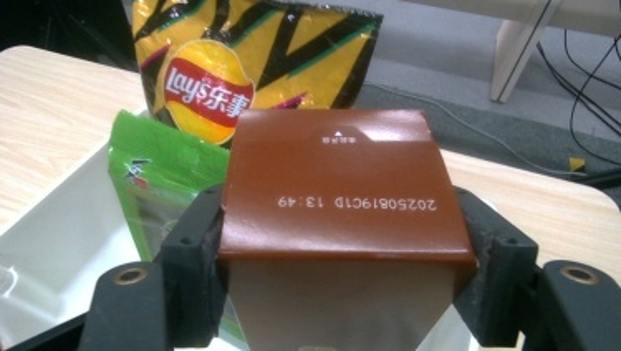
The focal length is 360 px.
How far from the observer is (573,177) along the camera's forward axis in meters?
1.239

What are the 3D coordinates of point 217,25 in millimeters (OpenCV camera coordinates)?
(-48, -78, 186)

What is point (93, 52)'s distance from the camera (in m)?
1.392

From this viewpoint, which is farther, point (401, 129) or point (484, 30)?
point (484, 30)

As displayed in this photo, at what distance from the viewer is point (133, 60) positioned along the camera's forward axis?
1.383 metres

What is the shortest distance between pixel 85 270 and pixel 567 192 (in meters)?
0.447

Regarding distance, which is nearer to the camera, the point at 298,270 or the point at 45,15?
the point at 298,270

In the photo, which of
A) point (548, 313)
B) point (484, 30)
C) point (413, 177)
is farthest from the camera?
point (484, 30)

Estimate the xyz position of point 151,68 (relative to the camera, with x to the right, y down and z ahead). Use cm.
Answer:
(-9.2, -6.2, 20.6)

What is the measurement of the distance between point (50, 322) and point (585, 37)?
90.03 inches

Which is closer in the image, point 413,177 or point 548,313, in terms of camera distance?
point 548,313

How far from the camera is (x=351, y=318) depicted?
0.091 meters

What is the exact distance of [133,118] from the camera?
0.199 meters

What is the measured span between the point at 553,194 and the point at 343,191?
0.360m

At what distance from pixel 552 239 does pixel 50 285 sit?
16.38 inches

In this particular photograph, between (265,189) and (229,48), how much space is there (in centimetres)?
12.8

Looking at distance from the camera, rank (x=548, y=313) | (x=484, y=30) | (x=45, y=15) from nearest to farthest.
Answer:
(x=548, y=313), (x=45, y=15), (x=484, y=30)

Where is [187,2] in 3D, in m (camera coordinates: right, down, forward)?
(-0.066, -0.093, 0.193)

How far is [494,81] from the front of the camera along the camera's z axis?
1.549m

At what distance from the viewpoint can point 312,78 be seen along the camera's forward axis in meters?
0.165

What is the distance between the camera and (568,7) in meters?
1.177

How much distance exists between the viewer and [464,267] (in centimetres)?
7.4
